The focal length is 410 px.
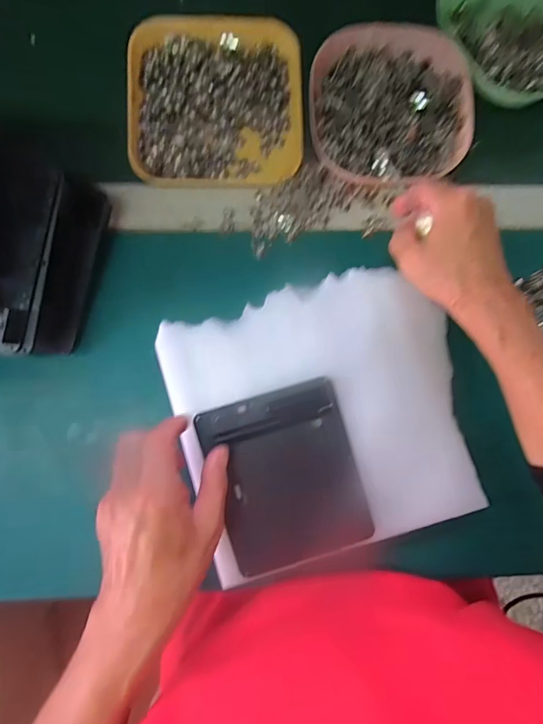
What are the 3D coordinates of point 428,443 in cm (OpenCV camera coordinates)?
(13.2, 6.9, 33.5)

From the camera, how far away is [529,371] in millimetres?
273

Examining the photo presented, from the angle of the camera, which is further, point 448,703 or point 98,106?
point 98,106

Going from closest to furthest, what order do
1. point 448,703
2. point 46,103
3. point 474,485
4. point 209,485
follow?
1. point 448,703
2. point 209,485
3. point 474,485
4. point 46,103

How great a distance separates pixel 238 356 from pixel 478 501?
23.2 centimetres

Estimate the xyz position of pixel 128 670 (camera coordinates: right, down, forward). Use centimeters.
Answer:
(-8.3, 17.9, 23.1)

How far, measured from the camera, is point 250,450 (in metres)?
0.395

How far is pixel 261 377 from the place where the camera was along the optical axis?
0.345m

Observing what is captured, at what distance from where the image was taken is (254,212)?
366 mm

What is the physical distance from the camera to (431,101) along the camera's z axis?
0.367m

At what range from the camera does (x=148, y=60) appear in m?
0.385

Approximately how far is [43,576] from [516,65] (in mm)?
644

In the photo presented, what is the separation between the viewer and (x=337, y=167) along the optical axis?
0.361m

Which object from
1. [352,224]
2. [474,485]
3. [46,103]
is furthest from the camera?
[46,103]

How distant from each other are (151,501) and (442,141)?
37.5cm

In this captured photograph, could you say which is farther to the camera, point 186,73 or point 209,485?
point 186,73

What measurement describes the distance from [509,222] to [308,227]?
183 millimetres

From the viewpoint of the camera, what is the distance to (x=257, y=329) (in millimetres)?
347

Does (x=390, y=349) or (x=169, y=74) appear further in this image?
(x=169, y=74)

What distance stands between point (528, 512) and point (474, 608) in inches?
3.59

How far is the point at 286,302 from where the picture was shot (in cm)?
35.2

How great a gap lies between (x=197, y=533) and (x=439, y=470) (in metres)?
0.201

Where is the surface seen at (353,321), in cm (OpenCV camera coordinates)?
(7.0, -3.3, 34.7)
